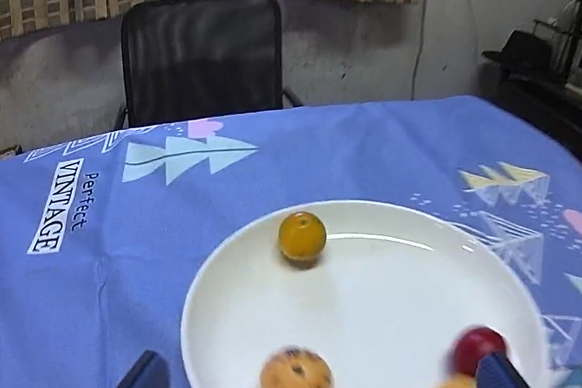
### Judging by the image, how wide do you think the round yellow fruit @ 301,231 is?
0.04 metres

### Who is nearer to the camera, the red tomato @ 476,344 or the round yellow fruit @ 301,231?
The red tomato

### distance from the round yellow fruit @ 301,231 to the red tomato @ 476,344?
0.16 metres

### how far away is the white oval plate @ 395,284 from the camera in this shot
0.33 metres

